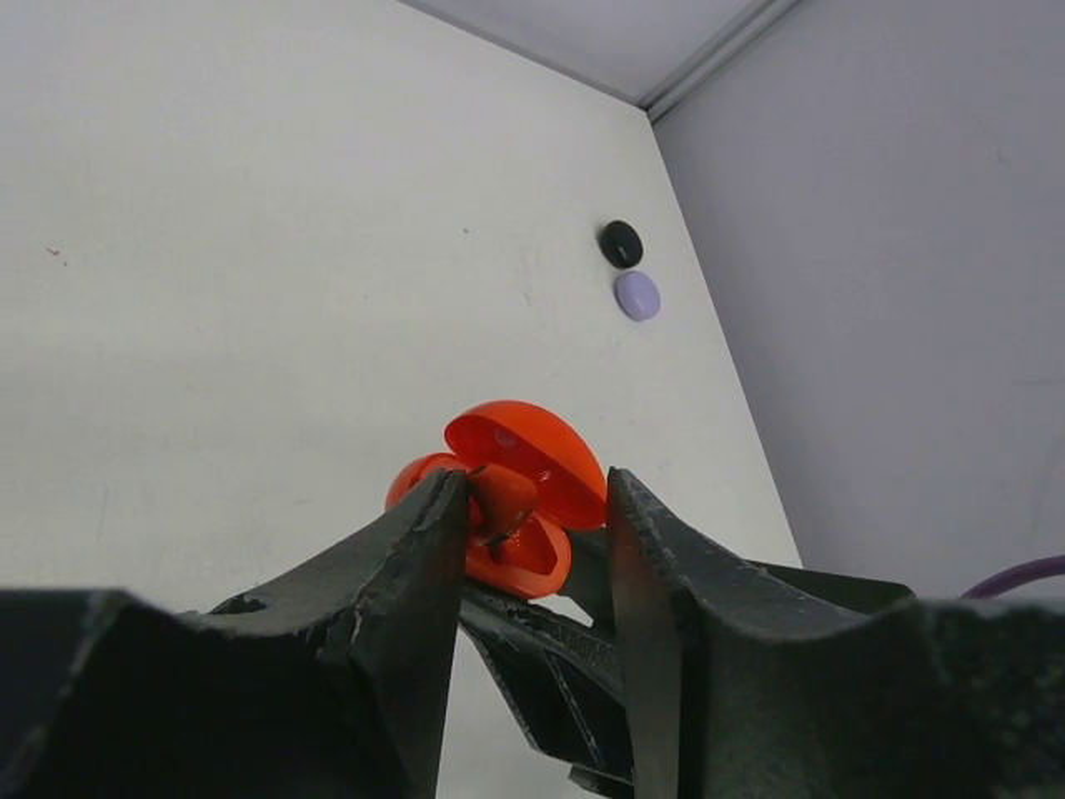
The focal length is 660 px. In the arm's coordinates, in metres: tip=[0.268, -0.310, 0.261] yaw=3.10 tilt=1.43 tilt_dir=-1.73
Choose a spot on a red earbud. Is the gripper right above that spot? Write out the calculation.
Red earbud: at (500, 496)
Where the gripper would land: (520, 490)
Error right in the picture ≈ -0.005 m
Error up in the picture ≈ -0.002 m
Picture right, in the arm's axes = (cos(yaw), sin(yaw)) = (cos(3.10), sin(3.10)) = (-0.999, 0.042)
Picture up, in the arm's axes = (-sin(yaw), cos(yaw)) = (-0.042, -0.999)
Move = error right × picture right + error up × picture up = -0.005 × (-0.999, 0.042) + (-0.002) × (-0.042, -0.999) = (0.005, 0.002) m
Target = tip + move = (0.268, -0.310) + (0.005, 0.002) = (0.273, -0.308) m
Distance to move = √(0.005² + 0.002²) = 0.005 m
Lined up (within 0.02 m)? 0.005 < 0.02, so yes
